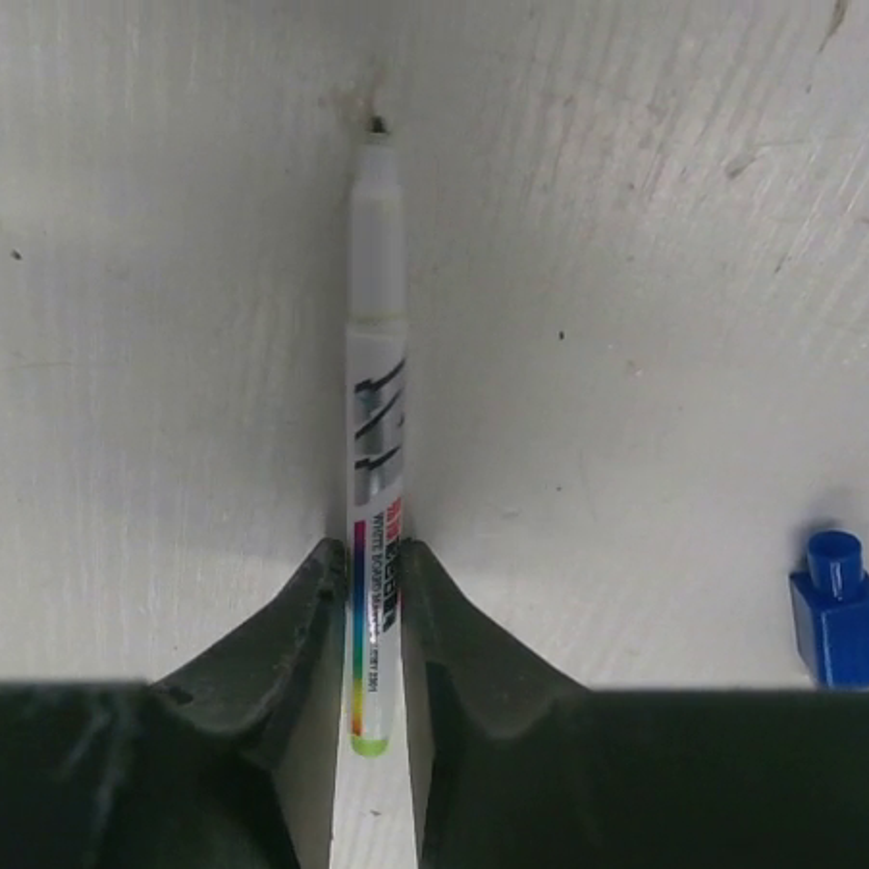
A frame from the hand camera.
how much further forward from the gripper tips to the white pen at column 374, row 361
0.013 m
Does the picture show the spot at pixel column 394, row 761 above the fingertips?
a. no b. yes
a.
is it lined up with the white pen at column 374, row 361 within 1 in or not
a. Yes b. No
b.
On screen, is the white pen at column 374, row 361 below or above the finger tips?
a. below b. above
b.
